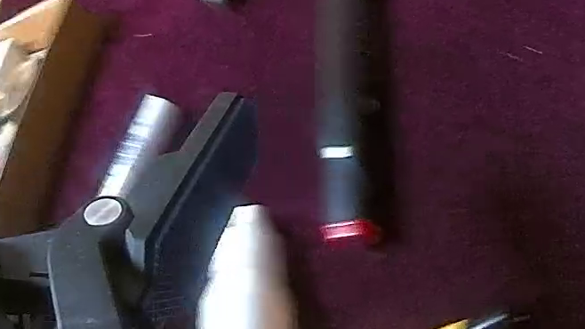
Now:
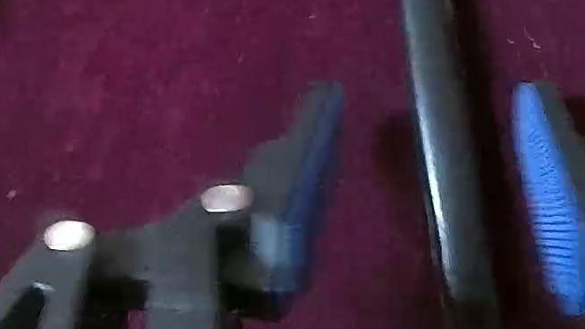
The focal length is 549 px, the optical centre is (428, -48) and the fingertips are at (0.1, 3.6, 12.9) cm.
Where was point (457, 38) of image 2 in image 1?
[362, 10]
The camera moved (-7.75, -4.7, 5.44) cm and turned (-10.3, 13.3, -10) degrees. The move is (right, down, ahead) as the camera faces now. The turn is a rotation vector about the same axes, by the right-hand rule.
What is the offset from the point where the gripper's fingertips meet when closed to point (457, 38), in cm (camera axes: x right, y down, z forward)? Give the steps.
Match in image 1: (362, 10)
Lens distortion: small
Without the rotation = (362, 10) rotated by (10.3, -13.3, 10) degrees = (226, -113)
Parallax in x = 226 - 457 = -231 px
Pixels from centre = 226 - 428 = -202 px
Depth = (focal length * move right - pixels from centre * move ahead) / parallax = (549 * (-7.75) - (-202) * 5.44) / (-231) = (-4254.75 - (-1098.88)) / (-231) = -3155.87 / (-231) = 13.7 cm
Right of the camera = (x - centre x) * depth / focal length = (457 - 428) * 13.7 / 549 = 0.7 cm
Down from the camera = (y - centre y) * depth / focal length = (38 - (-48)) * 13.7 / 549 = 2.1 cm
From the fingertips = (right, down, depth) - fingertips = (0.7, 2.1, 13.7) - (0.1, 3.6, 12.9) = (0.6, -1.5, 0.8) cm
Is that point where the fingertips would close? maybe
